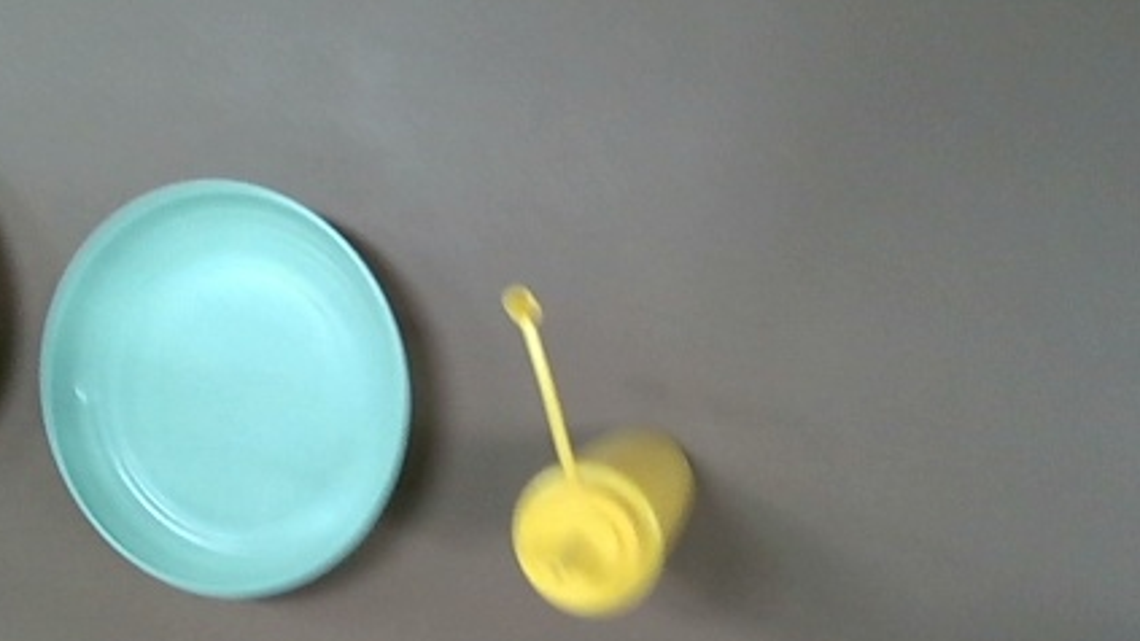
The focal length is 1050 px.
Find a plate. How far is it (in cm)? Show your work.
Position in the image: (225, 356)
Edge pixels: (225, 181), (225, 596)
Apparent size = 596 − 181 = 415 px
Real size ≈ 19.9 cm
Depth = focal length × real size / apparent size = 1050 × 19.9 / 415 = 50.3 cm
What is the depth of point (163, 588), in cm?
55.4
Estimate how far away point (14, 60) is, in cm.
54.6
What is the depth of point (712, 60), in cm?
43.5
